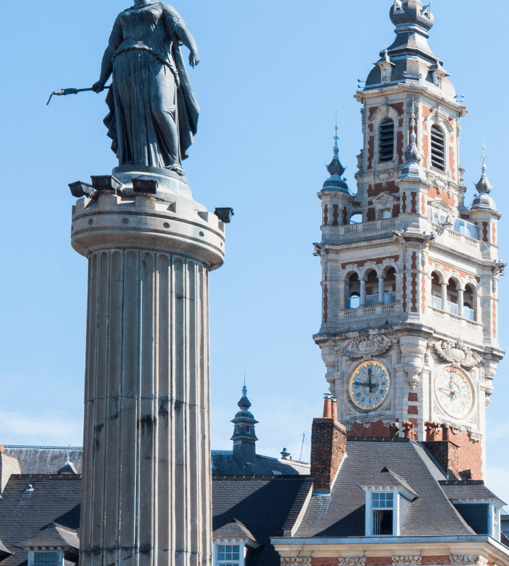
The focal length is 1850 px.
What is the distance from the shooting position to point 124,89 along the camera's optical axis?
67.5 ft

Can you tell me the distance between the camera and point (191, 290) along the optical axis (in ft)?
65.6

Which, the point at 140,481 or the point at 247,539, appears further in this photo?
the point at 247,539

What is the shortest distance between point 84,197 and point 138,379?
2.10 meters

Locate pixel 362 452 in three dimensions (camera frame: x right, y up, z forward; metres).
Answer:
(3.13, -4.90, 53.32)

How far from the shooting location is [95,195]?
1982cm

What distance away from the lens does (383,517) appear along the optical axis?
49421mm

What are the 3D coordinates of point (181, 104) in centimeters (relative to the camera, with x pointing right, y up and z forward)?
(-83, 202, 2094)

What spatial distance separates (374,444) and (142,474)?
34928mm

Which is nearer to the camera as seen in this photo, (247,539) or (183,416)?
(183,416)

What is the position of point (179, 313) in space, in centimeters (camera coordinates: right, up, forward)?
(-81, -33, 1978)

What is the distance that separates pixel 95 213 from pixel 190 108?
79.0 inches

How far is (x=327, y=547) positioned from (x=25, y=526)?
27.9ft

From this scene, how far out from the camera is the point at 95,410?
19.5 meters

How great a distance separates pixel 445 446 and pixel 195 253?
38.5 m

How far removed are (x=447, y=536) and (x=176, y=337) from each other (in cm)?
3018

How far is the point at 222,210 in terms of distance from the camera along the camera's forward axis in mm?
20580

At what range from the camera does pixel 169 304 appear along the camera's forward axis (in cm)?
1974

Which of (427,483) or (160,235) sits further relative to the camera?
(427,483)

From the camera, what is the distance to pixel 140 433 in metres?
19.3

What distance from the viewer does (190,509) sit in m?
19.4
